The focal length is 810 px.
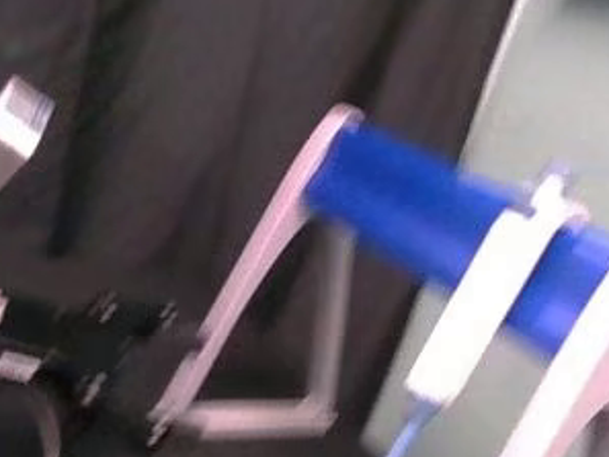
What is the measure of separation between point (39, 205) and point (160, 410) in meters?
0.36

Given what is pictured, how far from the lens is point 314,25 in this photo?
93.7 cm

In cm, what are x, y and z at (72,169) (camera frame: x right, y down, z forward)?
(-25.6, -6.6, 89.5)

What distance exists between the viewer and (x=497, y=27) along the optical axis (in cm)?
100.4

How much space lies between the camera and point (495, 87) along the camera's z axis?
1038mm

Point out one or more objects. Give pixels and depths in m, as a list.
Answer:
- rack [560,431]: 0.388 m

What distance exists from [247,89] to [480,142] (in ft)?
1.05

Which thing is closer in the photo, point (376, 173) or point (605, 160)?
point (376, 173)

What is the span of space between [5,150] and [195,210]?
1.979ft

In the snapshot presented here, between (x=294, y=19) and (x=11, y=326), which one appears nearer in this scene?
(x=11, y=326)

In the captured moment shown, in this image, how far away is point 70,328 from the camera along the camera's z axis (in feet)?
1.55

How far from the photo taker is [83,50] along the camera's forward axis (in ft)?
2.77

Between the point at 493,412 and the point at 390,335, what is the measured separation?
0.595ft

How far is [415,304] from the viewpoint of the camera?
108.5cm

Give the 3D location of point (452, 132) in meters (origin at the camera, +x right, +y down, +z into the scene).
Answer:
(0.189, -0.123, 1.032)

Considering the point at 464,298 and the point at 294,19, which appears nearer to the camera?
the point at 464,298

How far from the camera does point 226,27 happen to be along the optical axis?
0.90 meters

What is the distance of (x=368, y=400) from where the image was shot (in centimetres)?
113.0
